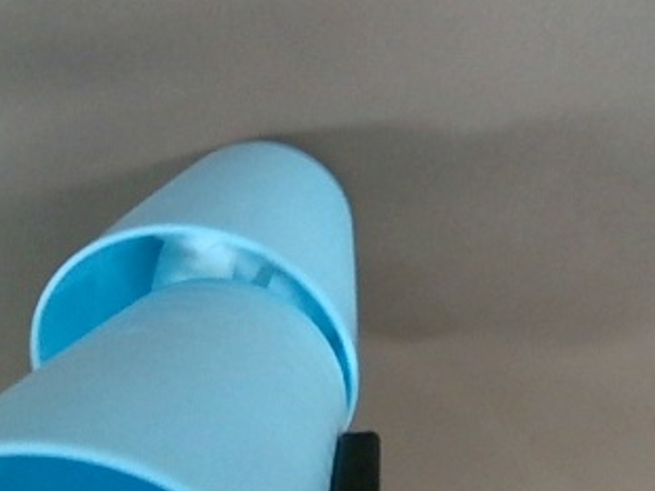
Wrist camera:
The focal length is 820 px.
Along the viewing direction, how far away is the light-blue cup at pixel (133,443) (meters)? 0.117 meters.
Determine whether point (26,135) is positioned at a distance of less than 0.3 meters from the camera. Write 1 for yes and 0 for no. 1
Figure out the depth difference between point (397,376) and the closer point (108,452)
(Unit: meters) 0.167 meters.
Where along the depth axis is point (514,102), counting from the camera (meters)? 0.232 meters.
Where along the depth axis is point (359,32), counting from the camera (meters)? 0.229 meters.
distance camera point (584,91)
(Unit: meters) 0.228 meters.
